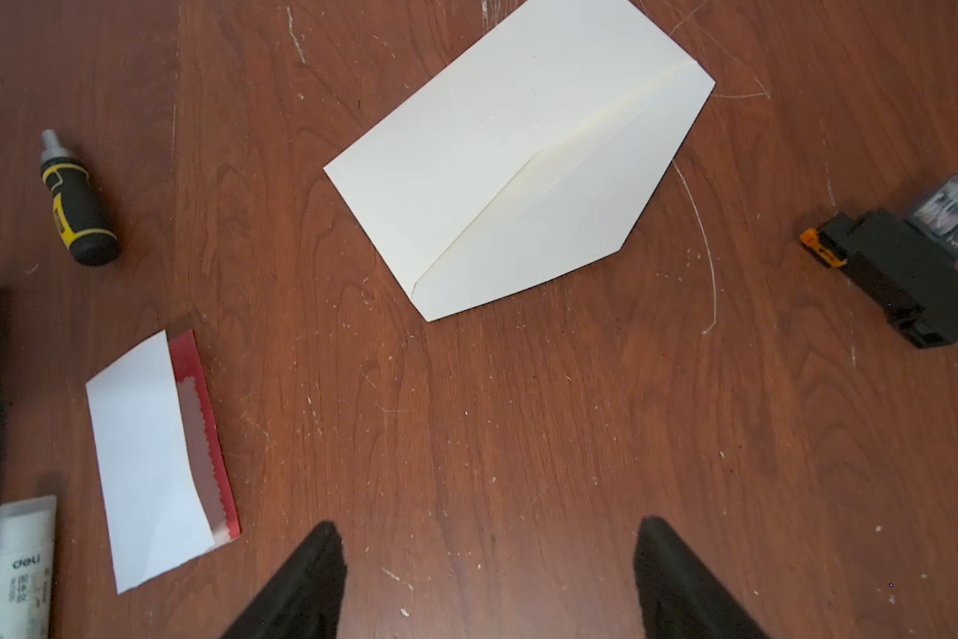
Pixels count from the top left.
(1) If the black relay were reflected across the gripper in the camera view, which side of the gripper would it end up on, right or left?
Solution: left
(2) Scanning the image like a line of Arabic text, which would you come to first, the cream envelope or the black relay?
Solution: the black relay
